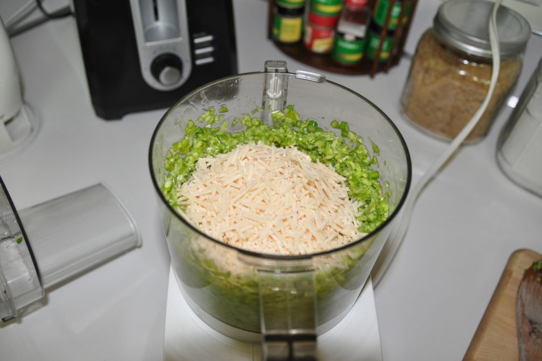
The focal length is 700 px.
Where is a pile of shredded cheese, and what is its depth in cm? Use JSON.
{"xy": [270, 201], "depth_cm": 51.3}
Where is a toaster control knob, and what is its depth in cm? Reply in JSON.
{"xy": [167, 69], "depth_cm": 68.4}
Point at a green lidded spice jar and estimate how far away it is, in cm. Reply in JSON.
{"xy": [376, 43], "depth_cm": 78.8}
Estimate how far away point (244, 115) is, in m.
0.593
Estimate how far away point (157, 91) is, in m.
0.720
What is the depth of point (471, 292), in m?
0.621
